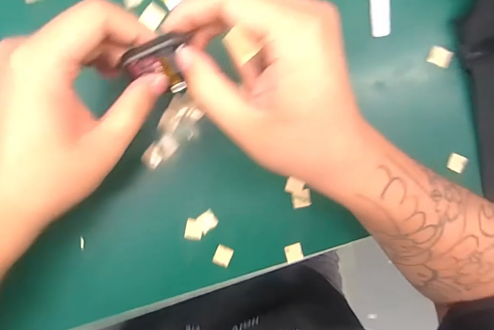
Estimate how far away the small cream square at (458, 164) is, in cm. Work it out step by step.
Edges: (448, 159), (465, 167)
Real size ~ 1.9 cm
Apparent size = sqrt((465 - 448)**2 + (167 - 159)**2) = 19 px
Focal length ~ 350 px
Distance from the camera = focal length * real size / apparent size = 350 * 1.9 / 19 = 35.0 cm
